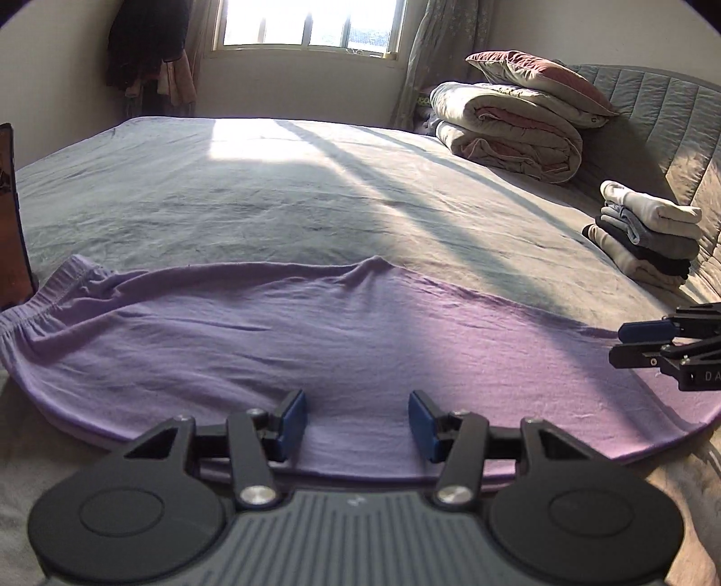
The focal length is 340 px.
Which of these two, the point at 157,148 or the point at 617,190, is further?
the point at 157,148

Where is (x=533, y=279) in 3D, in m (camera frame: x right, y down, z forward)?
(0.194, -0.041, 0.332)

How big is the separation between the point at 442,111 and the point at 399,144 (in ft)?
1.201

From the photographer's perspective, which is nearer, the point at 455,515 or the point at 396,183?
the point at 455,515

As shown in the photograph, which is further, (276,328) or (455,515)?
(276,328)

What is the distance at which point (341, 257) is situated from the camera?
0.302 meters

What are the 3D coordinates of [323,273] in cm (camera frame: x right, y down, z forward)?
(-2.5, -3.4, 26.0)

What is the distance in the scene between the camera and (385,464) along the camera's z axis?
0.465 feet

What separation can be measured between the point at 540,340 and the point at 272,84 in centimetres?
255.7

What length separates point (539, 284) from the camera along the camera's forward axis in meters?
0.323

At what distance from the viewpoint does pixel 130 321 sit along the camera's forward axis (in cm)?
17.7

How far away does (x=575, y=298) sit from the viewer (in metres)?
0.314

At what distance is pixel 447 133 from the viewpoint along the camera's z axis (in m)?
1.111

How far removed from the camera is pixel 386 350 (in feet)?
0.666

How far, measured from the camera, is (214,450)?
0.306ft

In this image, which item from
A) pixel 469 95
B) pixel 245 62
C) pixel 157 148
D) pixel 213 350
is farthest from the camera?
pixel 245 62

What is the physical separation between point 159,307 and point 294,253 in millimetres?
131

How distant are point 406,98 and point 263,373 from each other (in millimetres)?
2455

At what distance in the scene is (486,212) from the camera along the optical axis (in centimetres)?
51.2

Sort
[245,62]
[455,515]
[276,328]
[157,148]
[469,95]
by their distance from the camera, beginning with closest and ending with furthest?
[455,515] → [276,328] → [157,148] → [469,95] → [245,62]

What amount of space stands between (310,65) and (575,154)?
6.426ft

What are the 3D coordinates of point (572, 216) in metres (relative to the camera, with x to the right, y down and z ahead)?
(0.513, -0.239, 0.653)

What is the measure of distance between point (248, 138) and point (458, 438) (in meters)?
0.931
